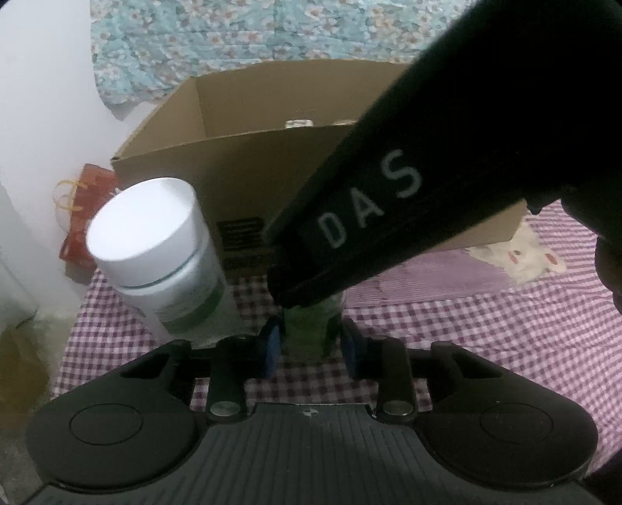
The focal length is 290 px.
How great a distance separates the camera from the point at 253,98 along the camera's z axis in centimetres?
29.6

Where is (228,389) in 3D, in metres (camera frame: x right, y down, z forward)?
(-0.022, 0.036, 0.070)

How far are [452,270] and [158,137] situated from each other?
0.790 feet

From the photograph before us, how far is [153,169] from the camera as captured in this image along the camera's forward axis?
0.129 meters

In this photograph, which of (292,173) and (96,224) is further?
(292,173)

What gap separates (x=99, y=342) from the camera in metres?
0.166

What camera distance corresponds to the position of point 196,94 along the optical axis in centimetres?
27.0

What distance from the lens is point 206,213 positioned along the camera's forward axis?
0.519 ft

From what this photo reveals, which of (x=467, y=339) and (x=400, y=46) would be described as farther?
(x=400, y=46)

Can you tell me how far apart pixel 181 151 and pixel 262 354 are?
3.98 inches

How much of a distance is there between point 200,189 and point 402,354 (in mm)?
125

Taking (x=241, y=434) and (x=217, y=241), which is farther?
(x=217, y=241)

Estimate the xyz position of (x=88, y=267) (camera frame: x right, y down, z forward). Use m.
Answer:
(-0.516, 0.028, 0.531)

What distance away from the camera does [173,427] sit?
0.050 meters

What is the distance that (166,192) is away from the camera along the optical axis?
106 millimetres

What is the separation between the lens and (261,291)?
0.199m

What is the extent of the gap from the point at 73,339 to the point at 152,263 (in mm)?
163
